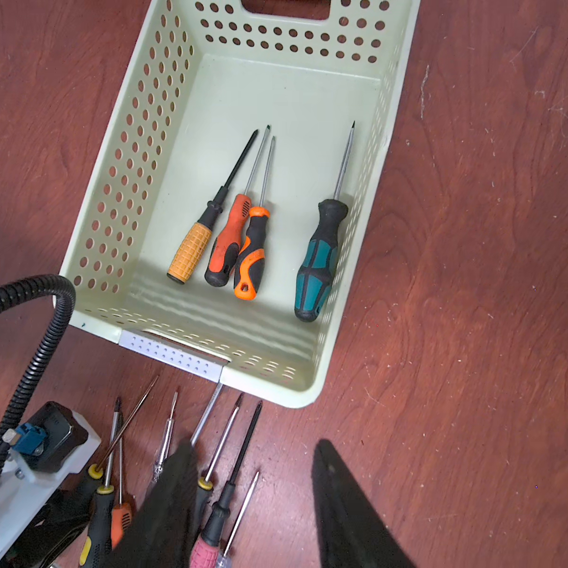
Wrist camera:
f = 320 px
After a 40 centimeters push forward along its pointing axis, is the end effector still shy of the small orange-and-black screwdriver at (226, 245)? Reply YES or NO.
NO
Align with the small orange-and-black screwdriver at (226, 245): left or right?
left
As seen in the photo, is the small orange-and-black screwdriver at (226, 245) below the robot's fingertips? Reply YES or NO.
NO
